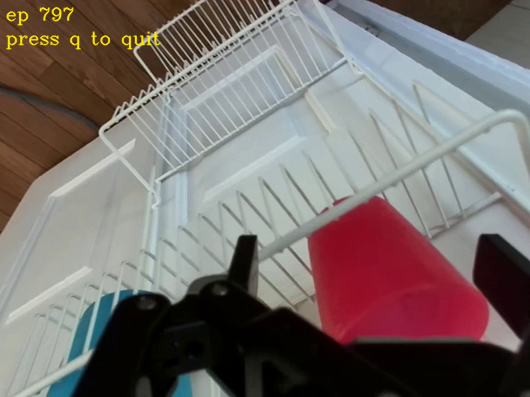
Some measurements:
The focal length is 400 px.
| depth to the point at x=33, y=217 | 32 inches |
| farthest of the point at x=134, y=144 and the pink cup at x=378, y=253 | The point at x=134, y=144 |
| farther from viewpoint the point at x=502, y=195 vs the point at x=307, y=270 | The point at x=307, y=270 |
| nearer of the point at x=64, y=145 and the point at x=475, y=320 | The point at x=475, y=320 |
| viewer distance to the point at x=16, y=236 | 31 inches |
